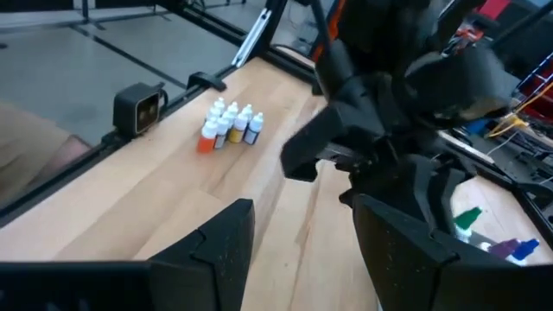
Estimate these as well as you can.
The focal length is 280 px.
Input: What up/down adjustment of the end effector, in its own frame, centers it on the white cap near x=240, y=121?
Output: down by 0.033m
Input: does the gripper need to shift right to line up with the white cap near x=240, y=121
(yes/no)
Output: no
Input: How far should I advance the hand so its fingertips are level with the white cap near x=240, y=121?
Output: 0.274m
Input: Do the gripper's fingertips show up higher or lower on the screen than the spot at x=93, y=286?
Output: higher
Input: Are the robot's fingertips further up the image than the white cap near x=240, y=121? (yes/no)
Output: no
